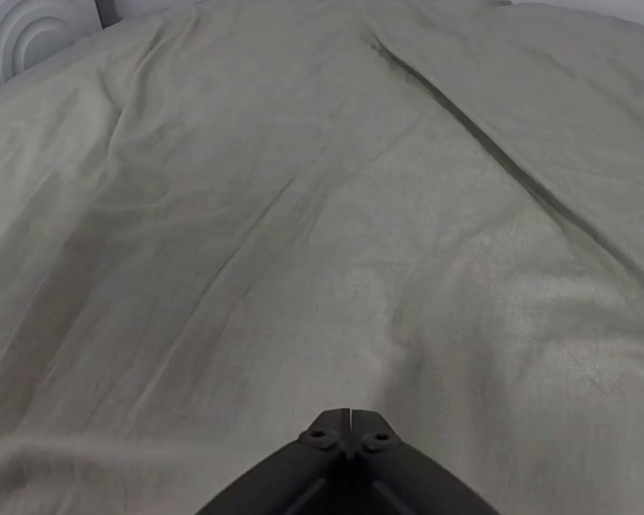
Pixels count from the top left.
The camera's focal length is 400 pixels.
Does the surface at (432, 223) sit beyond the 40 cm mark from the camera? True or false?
false
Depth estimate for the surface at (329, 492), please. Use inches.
about 3.0 in
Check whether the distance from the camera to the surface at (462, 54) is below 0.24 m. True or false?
false
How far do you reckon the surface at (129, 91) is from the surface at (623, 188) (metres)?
about 0.565 m
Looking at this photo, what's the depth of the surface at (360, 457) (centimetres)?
about 8.3 cm
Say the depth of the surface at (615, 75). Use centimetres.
about 39.7 cm
